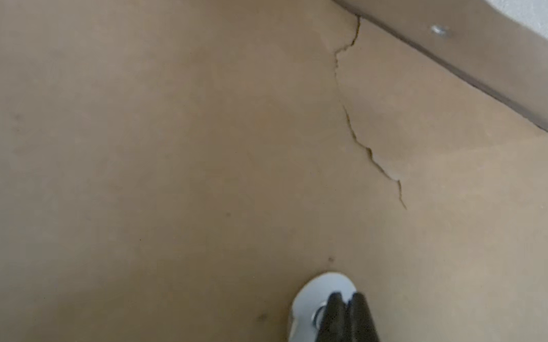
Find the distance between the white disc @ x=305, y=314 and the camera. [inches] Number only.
4.1
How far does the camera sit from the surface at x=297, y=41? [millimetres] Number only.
99
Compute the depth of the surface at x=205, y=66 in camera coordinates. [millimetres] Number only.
91
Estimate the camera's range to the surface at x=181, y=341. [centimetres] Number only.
9.4
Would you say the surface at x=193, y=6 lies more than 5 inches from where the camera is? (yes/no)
no
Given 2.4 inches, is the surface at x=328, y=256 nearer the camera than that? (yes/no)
no
